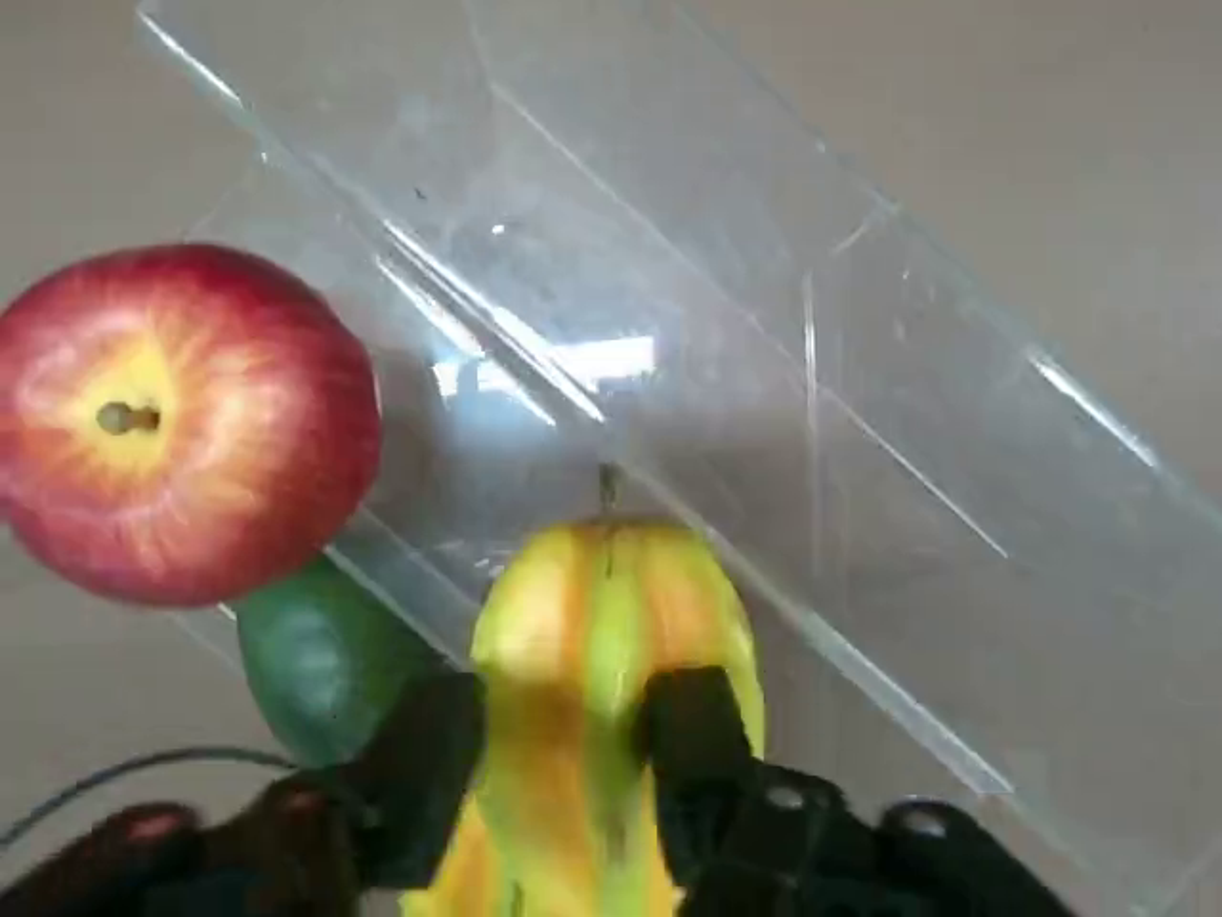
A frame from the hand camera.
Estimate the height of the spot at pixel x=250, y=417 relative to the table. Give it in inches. ~6.2 in
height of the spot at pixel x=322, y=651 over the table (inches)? ~3.2 in
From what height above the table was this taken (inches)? ~11.8 in
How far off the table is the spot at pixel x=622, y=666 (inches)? ~6.1 in
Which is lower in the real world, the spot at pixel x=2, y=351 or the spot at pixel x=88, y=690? the spot at pixel x=88, y=690
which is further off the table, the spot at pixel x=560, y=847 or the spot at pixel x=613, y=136 the spot at pixel x=560, y=847
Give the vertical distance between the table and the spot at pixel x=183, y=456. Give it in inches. ~6.3 in
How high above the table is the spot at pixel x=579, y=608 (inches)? ~5.8 in
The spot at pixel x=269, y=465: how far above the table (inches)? ~6.1 in
